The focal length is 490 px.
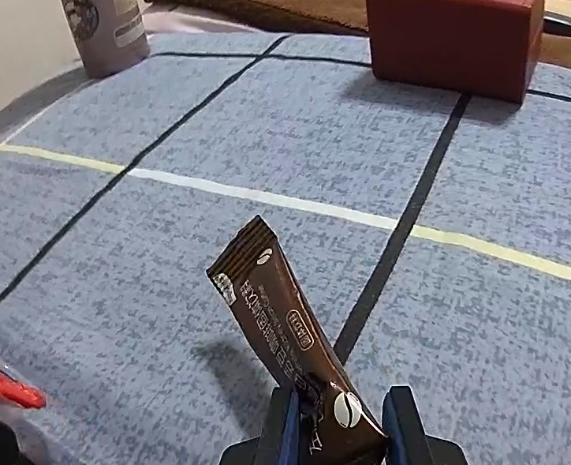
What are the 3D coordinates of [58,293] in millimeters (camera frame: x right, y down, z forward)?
(-104, 25, 205)

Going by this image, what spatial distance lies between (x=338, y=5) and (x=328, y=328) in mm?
516

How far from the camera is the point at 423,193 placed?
21.3 cm

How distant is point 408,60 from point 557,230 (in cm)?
15.3

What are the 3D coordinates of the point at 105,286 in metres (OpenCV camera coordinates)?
(-0.079, 0.022, 0.203)

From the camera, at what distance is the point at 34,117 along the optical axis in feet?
1.24

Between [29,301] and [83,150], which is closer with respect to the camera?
[29,301]

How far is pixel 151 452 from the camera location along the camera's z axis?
0.14 m

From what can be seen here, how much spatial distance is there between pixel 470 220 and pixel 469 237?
0.01 m

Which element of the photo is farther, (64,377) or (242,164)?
(242,164)

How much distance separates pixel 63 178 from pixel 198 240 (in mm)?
128

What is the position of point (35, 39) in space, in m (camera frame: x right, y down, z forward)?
(-0.681, -0.533, 1.125)

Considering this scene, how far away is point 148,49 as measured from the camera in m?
0.44

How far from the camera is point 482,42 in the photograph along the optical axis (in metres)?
0.25

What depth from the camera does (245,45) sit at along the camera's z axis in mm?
391

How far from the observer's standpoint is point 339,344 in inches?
6.33

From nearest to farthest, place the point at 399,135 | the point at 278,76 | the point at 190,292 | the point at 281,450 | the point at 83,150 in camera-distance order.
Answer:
the point at 281,450
the point at 190,292
the point at 399,135
the point at 83,150
the point at 278,76

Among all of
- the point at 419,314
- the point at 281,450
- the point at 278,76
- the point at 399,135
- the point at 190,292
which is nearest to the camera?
the point at 281,450

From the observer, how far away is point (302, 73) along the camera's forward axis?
33.2 cm

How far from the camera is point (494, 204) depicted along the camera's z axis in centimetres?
20.1

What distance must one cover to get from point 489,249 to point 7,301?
0.718ft

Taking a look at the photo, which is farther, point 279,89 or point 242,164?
point 279,89

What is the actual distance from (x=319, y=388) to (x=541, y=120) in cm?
22.1
